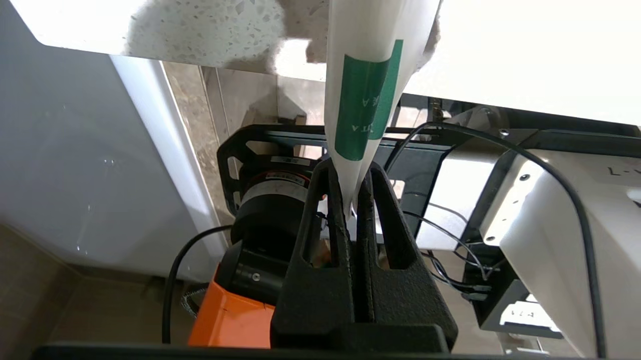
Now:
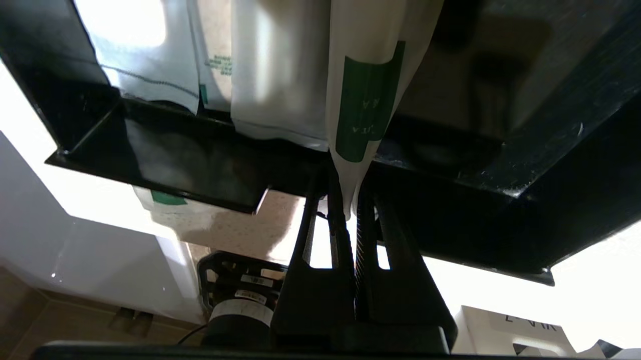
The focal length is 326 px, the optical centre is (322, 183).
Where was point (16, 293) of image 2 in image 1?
[49, 269]
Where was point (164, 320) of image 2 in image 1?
[194, 287]
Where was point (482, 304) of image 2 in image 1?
[610, 102]
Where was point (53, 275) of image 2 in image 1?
[78, 248]
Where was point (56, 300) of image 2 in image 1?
[88, 276]
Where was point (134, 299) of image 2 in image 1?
[162, 265]
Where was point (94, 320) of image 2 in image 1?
[127, 292]
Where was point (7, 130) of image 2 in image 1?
out of view
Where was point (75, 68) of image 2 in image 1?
out of view
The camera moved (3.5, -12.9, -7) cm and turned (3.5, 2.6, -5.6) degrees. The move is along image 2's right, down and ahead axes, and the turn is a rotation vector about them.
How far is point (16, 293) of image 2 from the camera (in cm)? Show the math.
Match in image 1: (49, 269)
Lens distortion: small
Without the rotation = (49, 269) rotated by (-3.5, -2.6, 5.6) degrees = (9, 265)
Disparity in y = 265 - 293 = -28 px
Pixels from centre = 265 - 183 = 82 px
Depth = (focal length * move down - pixels from centre * move ahead) / disparity = (326 * (-12.9) - 82 * (-7)) / (-28) = (-4205.4 - (-574)) / (-28) = -3631.4 / (-28) = 129.7 cm
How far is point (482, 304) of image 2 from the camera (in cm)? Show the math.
Match in image 1: (610, 102)
Lens distortion: small
Without the rotation = (610, 102) rotated by (-3.5, -2.6, 5.6) degrees = (587, 152)
Disparity in y = 152 - 304 = -152 px
Pixels from centre = 152 - 183 = -31 px
Depth = (focal length * move down - pixels from centre * move ahead) / disparity = (326 * (-12.9) - (-31) * (-7)) / (-152) = (-4205.4 - 217) / (-152) = -4422.4 / (-152) = 29.1 cm
